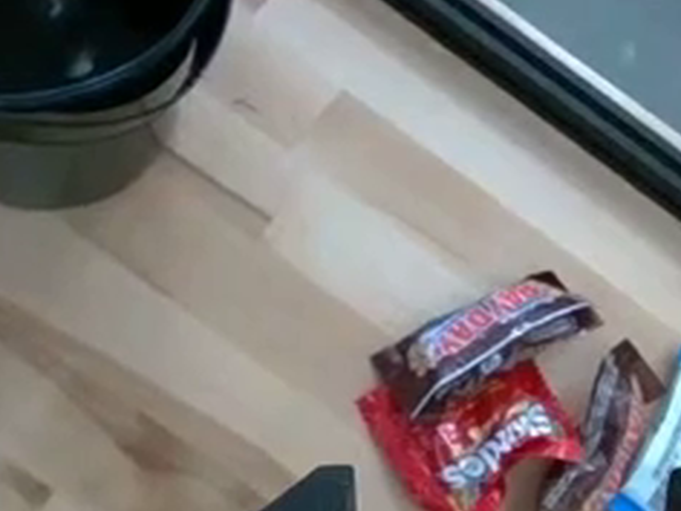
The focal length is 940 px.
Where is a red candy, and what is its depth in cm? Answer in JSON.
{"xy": [457, 448], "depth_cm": 39.0}
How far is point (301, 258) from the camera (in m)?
0.41
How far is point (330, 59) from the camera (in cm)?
44.2
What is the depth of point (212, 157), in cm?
41.4
